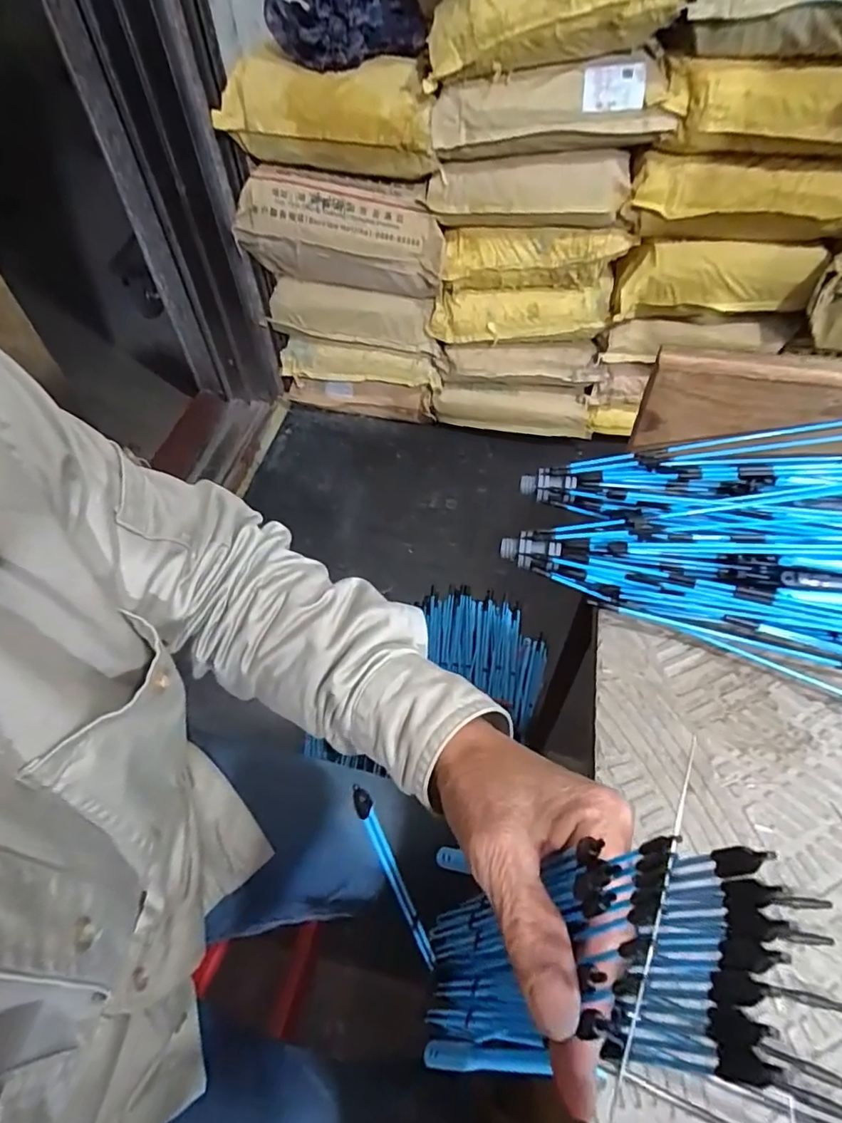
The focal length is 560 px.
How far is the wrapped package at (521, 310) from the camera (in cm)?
130.0
